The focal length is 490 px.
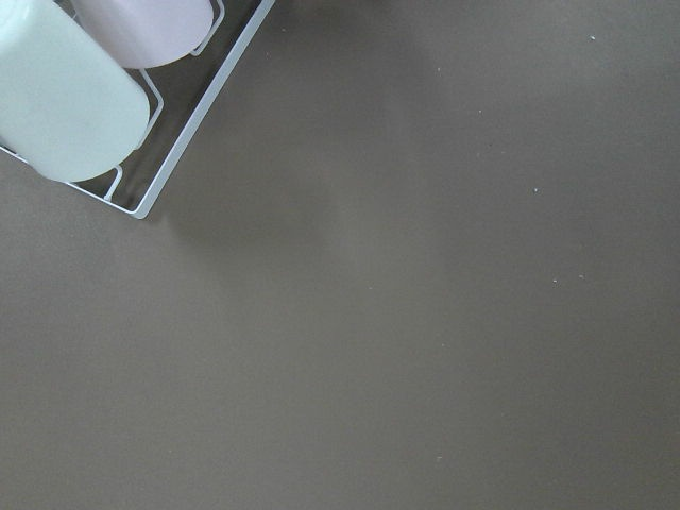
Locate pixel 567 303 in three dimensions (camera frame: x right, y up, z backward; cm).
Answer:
(15.3, -3.1, -33.2)

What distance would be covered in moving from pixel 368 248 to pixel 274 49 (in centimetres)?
17.6

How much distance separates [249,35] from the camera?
15.29 inches

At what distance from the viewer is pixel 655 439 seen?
31.1 cm

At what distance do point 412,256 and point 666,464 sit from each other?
0.674 ft

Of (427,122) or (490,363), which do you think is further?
(427,122)

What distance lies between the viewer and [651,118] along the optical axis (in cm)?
35.6

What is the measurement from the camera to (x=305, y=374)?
0.332 m

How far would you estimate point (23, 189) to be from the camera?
0.373 meters

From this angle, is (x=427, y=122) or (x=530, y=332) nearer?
(x=530, y=332)

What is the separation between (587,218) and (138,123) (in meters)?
0.297

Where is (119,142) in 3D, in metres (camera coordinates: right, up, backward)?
(-0.121, 0.063, -0.271)

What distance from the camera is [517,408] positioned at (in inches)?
12.60

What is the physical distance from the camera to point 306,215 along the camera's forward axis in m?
0.356

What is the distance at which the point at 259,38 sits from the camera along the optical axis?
1.276 ft

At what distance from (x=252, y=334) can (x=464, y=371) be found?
5.71 inches

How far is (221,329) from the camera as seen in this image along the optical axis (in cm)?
34.2

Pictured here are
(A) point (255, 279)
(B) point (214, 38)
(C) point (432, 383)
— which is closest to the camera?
(C) point (432, 383)

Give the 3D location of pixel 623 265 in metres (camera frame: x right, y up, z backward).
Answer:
(0.192, -0.005, -0.336)

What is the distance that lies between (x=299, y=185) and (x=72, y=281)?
0.177m

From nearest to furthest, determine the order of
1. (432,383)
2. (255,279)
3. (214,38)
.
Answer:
(432,383)
(255,279)
(214,38)

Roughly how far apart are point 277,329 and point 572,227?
0.707 feet
